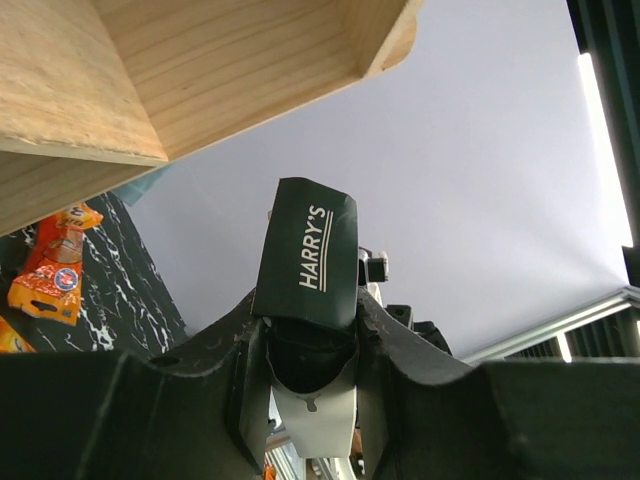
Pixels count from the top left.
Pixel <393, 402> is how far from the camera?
3.0 inches

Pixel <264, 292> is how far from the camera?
4.2 inches

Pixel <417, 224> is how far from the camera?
32.9 inches

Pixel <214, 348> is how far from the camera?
3.3 inches

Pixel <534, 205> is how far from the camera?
33.2 inches

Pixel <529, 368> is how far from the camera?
1.4 inches

